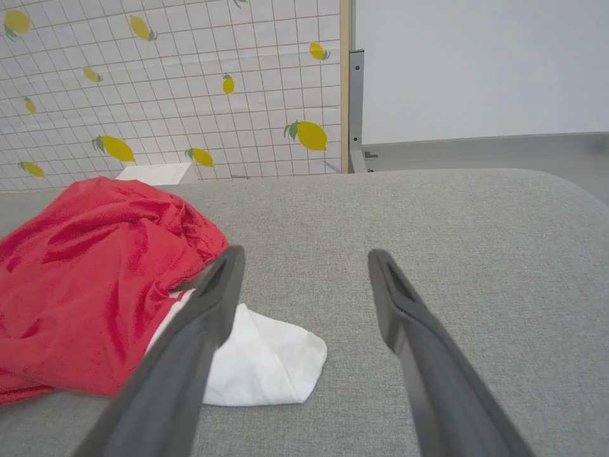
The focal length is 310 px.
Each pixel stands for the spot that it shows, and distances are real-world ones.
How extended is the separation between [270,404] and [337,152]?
2.573 ft

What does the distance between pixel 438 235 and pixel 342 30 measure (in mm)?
604

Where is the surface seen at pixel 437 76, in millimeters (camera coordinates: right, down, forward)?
(398, -454, 934)

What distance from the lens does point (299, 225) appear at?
33.3 cm

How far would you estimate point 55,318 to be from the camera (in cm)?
22.0

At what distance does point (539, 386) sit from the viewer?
19.4 centimetres

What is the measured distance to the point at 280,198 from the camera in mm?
385

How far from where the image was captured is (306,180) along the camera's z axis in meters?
0.418

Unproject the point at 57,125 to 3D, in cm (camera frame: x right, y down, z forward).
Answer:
(-72.7, -30.4, 87.7)

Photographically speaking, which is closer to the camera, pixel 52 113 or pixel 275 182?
pixel 275 182

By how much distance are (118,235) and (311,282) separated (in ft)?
0.595

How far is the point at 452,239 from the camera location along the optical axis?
30.0cm

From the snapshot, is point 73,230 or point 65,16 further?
point 65,16

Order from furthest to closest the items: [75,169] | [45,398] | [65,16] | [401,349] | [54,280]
1. [75,169]
2. [65,16]
3. [54,280]
4. [45,398]
5. [401,349]

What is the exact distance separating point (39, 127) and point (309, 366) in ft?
3.650

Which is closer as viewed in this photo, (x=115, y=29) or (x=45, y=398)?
(x=45, y=398)

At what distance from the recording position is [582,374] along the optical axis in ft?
0.653

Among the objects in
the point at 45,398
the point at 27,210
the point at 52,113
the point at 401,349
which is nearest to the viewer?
the point at 401,349

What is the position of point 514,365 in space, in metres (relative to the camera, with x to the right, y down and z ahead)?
(0.138, 0.089, 0.205)

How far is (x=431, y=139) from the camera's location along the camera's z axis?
1.067 meters

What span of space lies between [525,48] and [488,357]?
1021 mm

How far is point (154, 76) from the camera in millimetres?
780

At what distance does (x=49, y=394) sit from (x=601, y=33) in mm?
1347
